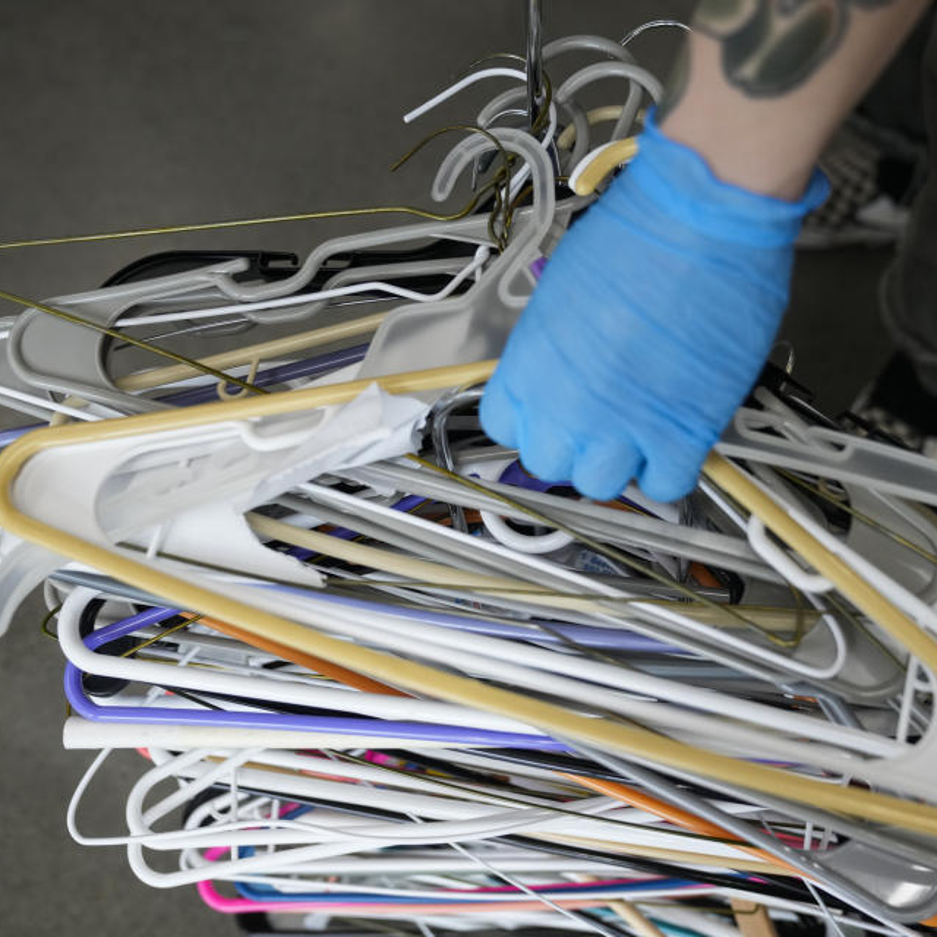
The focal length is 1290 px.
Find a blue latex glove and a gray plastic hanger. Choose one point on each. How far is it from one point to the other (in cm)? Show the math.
Blue latex glove: pixel (647, 327), depth ≈ 46.8 cm
Gray plastic hanger: pixel (895, 479), depth ≈ 46.8 cm
Offset in the image plane ≈ 10.5 cm
Depth offset = 46.8 - 46.8 = 0.0 cm
Straight-line distance = sqrt(offset in the image plane^2 + depth offset^2) = sqrt(10.5^2 + 0.0^2) = 10.5 cm
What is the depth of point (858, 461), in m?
0.468
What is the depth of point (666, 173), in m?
0.459
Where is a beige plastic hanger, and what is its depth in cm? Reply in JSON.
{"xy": [527, 706], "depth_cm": 45.4}
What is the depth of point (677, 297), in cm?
46.7
